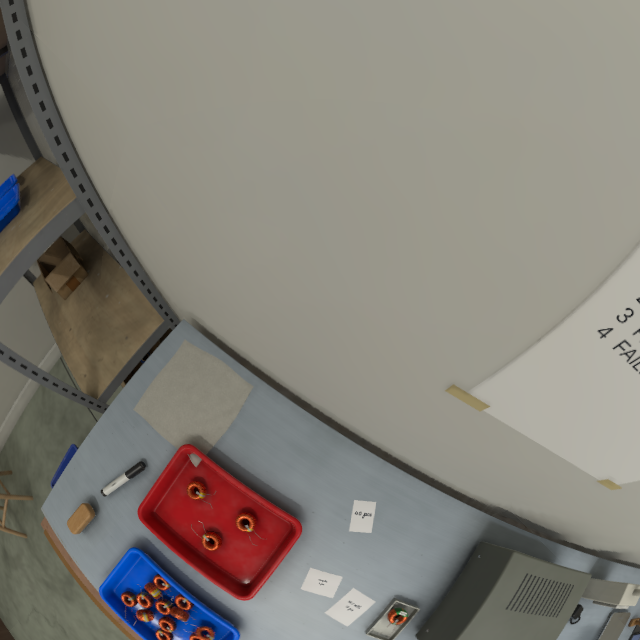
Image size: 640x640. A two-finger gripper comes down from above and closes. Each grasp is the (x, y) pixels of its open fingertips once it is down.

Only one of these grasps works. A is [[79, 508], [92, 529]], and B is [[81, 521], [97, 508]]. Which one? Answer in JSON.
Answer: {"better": "A", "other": "finger_hits_object"}

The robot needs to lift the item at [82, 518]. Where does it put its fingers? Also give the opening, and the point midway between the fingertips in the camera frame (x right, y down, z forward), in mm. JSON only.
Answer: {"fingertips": [[78, 502], [95, 534]], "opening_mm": 80, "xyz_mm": [-498, 423, 342]}

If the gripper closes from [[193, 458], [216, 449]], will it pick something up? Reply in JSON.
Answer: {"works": false, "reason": "off_balance"}

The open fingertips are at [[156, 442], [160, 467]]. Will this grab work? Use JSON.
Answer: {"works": false, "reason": "misses"}

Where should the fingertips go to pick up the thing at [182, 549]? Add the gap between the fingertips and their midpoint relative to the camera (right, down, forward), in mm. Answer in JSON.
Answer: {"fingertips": [[228, 489], [242, 467]], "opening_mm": 52, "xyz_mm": [-150, 281, 429]}

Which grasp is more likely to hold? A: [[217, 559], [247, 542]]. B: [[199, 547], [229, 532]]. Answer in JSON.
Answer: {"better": "B", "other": "misses"}

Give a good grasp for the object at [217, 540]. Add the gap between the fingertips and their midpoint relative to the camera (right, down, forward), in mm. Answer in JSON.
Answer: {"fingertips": [[204, 528], [223, 552]], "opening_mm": 56, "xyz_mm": [-189, 392, 367]}

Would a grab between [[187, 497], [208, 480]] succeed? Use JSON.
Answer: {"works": true}

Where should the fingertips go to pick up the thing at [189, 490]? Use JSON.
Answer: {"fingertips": [[196, 476], [202, 504]]}

